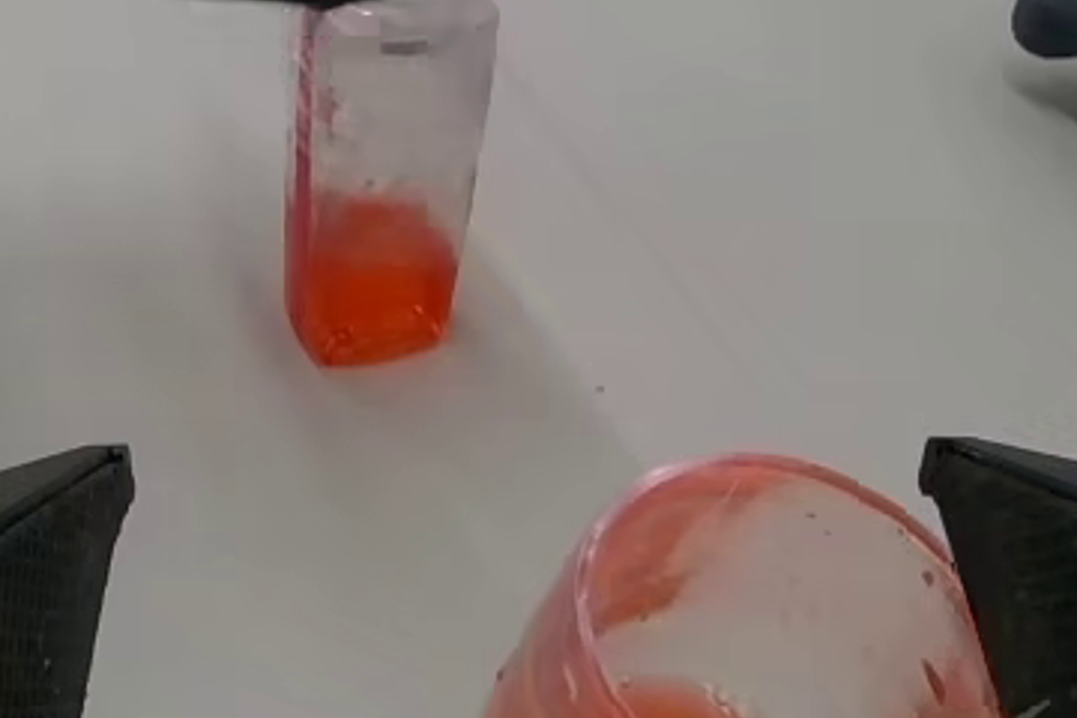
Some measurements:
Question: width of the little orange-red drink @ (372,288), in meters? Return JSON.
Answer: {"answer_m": 0.055}

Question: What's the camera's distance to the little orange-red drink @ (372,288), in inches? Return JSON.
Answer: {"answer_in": 15.2}

